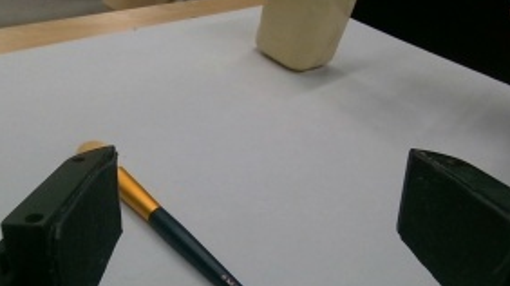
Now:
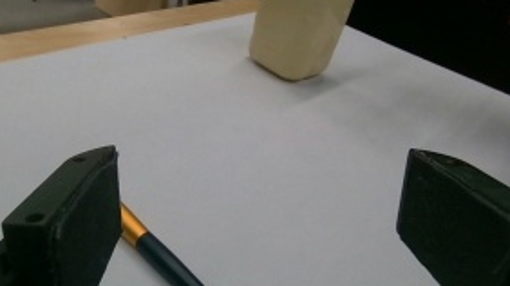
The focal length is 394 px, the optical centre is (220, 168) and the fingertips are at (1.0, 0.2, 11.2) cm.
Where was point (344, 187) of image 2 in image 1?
[348, 172]
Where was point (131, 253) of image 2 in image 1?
[144, 226]
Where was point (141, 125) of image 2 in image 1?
[150, 112]
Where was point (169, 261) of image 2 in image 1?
[180, 234]
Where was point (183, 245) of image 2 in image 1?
[193, 220]
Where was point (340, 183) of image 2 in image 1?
[345, 168]
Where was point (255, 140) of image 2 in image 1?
[262, 126]
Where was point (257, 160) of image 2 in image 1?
[264, 145]
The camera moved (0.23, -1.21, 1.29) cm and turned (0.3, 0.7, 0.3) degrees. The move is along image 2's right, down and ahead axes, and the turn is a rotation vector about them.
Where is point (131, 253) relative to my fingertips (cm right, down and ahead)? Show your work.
Match in image 1: (144, 226)
Lens distortion: small
Corrected for the turn = (144, 226) rotated by (-0.3, -0.7, -0.3) degrees = (139, 229)
Shift in y = 229 - 253 = -24 px
Pixels from centre = 229 - 168 = 61 px
Depth = (focal length · move down - pixels from centre · move ahead) / shift = (394 · (-1.21) - 61 · 1.29) / (-24) = (-476.74 - 78.69) / (-24) = -555.43 / (-24) = 23.1 cm
Right of the camera = (x - centre x) · depth / focal length = (131 - 220) · 23.1 / 394 = -5.2 cm
Down from the camera = (y - centre y) · depth / focal length = (253 - 168) · 23.1 / 394 = 5.0 cm
From the fingertips = (right, down, depth) - fingertips = (-5.2, 5.0, 23.1) - (1.0, 0.2, 11.2) = (-6.2, 4.8, 11.9) cm
Between the fingers? no
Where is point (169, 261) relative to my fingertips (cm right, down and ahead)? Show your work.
Match in image 1: (180, 234)
Lens distortion: small
Corrected for the turn = (180, 234) rotated by (-0.3, -0.7, -0.3) degrees = (175, 236)
Shift in y = 236 - 261 = -25 px
Pixels from centre = 236 - 168 = 68 px
Depth = (focal length · move down - pixels from centre · move ahead) / shift = (394 · (-1.21) - 68 · 1.29) / (-25) = (-476.74 - 87.72) / (-25) = -564.46 / (-25) = 22.6 cm
Right of the camera = (x - centre x) · depth / focal length = (169 - 220) · 22.6 / 394 = -2.9 cm
Down from the camera = (y - centre y) · depth / focal length = (261 - 168) · 22.6 / 394 = 5.3 cm
From the fingertips = (right, down, depth) - fingertips = (-2.9, 5.3, 22.6) - (1.0, 0.2, 11.2) = (-3.9, 5.1, 11.4) cm
Between the fingers? no
